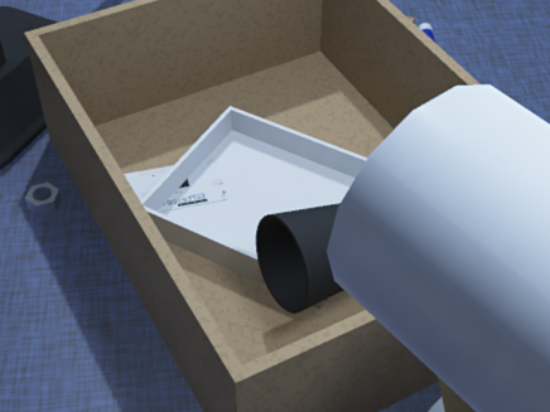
ok so the nut located at 40,194 and the surface at 437,407, which one is further away from the camera in this shot
nut located at 40,194

Next, the distance between the surface at 102,0 and the nut located at 40,194. Measure in centimetres.
30.9

Compute the norm of the vector from the surface at 472,286 to the surface at 167,57. Measure in centimetres.
65.0

is the camera less than 60 centimetres away from the surface at 85,53
no

